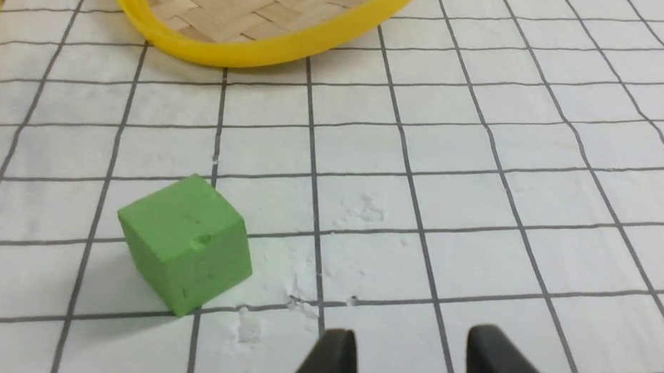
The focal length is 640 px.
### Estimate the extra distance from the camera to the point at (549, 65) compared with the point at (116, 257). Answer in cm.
11.5 centimetres farther.

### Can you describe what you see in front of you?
I see a white surface marked with a grid of dark lines, with a green cube resting on it towards the left. At the top is part of a round, woven-looking item with a yellow rim. The dark tips of my gripper show at the bottom edge.

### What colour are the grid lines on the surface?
Dark grey or black

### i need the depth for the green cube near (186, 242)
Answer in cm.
I'd estimate 23.3 centimetres.

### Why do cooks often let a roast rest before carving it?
Resting helps the meat hold on to its juices when it is cut.

